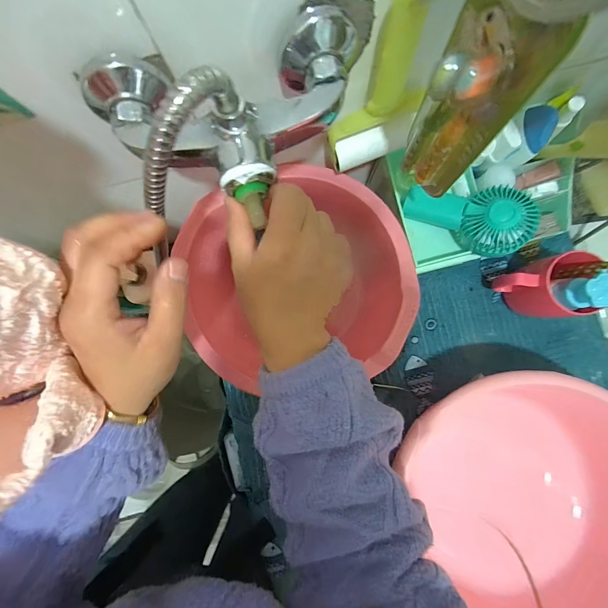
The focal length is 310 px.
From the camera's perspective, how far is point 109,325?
17.6 centimetres

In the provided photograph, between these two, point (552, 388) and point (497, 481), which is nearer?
point (552, 388)

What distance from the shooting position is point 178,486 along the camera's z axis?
656 millimetres

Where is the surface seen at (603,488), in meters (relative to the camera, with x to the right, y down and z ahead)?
(0.386, 0.237, 0.399)

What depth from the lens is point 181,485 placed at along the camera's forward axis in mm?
660

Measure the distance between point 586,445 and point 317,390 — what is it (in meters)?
0.427

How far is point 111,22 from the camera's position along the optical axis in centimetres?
19.6

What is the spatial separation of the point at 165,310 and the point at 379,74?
0.257 meters

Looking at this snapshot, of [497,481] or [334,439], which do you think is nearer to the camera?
[334,439]

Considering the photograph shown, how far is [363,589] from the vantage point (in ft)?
0.690

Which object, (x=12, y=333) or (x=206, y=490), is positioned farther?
(x=206, y=490)

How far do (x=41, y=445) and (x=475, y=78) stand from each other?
0.976 ft

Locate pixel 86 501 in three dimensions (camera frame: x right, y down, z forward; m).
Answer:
(-0.137, 0.125, 0.196)

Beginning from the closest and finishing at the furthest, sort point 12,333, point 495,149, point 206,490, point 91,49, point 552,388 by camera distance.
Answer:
point 12,333
point 91,49
point 495,149
point 552,388
point 206,490

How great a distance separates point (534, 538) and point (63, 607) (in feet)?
1.921

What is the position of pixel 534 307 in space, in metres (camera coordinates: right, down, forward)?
(0.320, 0.005, 0.430)

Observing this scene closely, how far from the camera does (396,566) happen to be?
8.38 inches

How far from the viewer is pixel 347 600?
0.211 m

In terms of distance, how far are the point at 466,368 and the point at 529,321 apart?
0.384 ft

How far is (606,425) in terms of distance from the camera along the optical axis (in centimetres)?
37.4

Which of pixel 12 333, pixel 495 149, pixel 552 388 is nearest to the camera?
pixel 12 333

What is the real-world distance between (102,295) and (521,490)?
64.2cm

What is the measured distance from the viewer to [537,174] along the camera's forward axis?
0.437 meters
